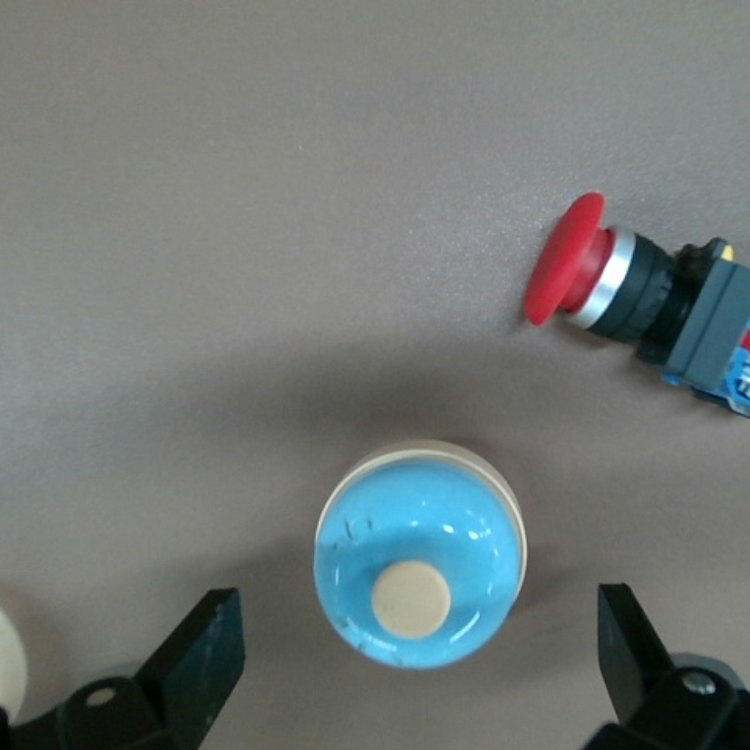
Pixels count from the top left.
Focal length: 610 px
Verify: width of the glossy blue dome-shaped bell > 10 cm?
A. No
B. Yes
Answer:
A.
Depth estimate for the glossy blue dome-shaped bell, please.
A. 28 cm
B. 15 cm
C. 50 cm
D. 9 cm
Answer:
B.
